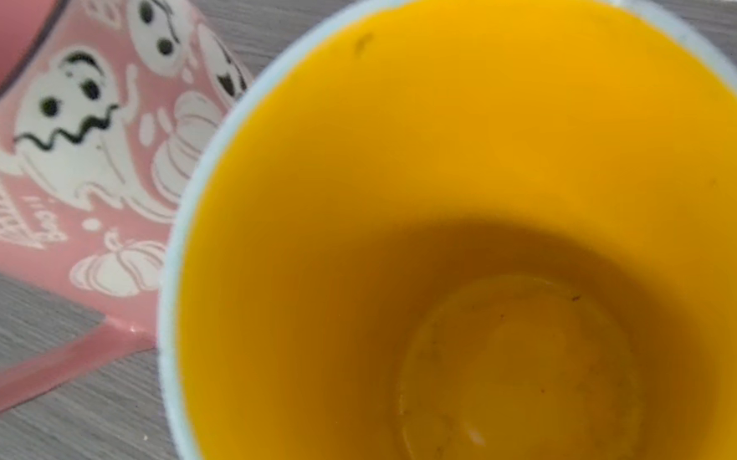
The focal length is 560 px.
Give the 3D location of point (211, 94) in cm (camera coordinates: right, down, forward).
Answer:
(-3.8, -3.1, 16.3)

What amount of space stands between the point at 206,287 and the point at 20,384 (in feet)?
0.417

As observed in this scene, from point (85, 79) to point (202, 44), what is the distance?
37 millimetres

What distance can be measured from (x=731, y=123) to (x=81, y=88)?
0.402 feet

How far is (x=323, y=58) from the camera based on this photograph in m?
0.088

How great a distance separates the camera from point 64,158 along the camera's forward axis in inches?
5.37

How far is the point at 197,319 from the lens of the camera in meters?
0.084

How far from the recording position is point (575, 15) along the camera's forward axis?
0.078 metres

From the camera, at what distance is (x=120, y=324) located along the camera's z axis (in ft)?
0.659

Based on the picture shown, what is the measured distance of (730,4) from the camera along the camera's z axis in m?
0.205

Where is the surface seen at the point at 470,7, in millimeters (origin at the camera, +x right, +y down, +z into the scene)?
(15, -29, 83)

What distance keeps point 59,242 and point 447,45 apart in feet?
0.350

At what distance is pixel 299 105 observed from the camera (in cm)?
9.2

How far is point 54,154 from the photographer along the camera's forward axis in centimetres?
13.5

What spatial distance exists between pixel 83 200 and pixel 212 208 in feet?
0.228

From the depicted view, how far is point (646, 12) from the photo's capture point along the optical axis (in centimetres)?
7.2

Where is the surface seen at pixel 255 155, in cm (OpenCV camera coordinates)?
(-1.6, -1.0, 9.1)
